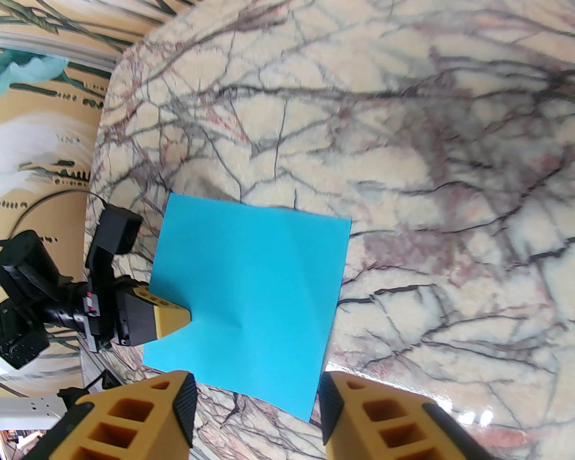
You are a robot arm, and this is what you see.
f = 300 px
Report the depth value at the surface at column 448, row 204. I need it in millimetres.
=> 183 mm
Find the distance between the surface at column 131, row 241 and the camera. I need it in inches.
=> 11.8 in
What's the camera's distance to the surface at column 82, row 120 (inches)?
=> 24.8 in
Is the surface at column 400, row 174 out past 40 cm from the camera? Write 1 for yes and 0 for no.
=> 0
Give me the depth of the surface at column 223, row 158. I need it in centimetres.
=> 32.5 cm
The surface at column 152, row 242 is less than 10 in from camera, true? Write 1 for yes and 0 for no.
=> 0
